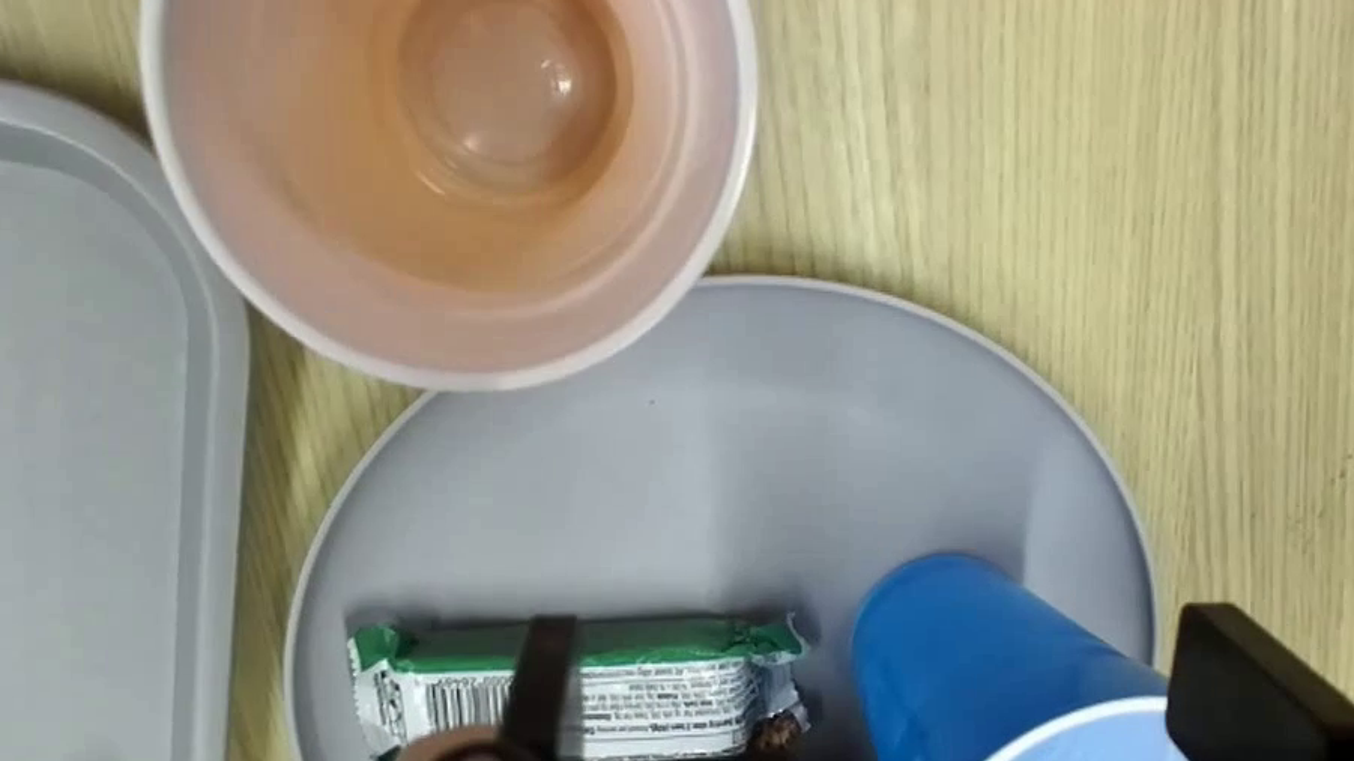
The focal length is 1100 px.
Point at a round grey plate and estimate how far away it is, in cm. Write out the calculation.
Position in the image: (750, 453)
Opposite edges: (319, 525), (1148, 565)
Apparent span = √((1148 - 319)² + (565 - 525)²) = 830 px
Actual span ≈ 24.1 cm
Depth = focal length · actual span / apparent span = 1100 · 24.1 / 830 = 31.9 cm
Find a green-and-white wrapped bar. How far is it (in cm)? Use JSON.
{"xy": [663, 700], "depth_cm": 31.7}
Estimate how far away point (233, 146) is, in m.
0.181
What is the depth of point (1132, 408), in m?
0.323
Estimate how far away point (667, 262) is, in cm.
18.8
